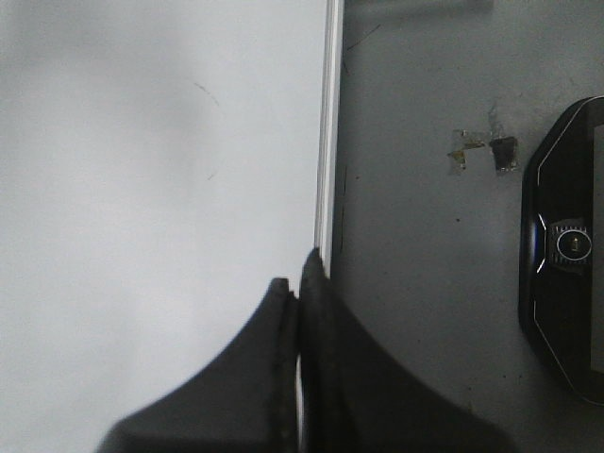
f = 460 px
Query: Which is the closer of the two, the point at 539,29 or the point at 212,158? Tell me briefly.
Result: Closer: the point at 212,158
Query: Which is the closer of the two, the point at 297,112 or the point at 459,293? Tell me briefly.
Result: Closer: the point at 297,112
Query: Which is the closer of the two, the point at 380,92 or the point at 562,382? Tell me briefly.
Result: Closer: the point at 562,382
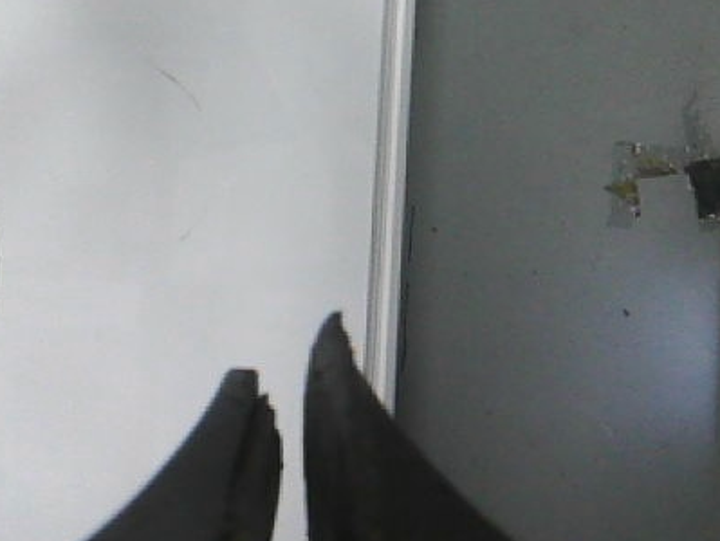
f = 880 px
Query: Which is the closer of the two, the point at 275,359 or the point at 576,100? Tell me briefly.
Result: Closer: the point at 275,359
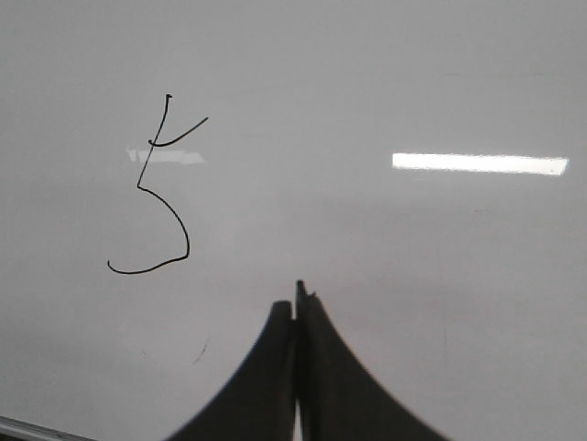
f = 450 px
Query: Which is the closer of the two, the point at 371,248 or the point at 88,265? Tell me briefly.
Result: Closer: the point at 371,248
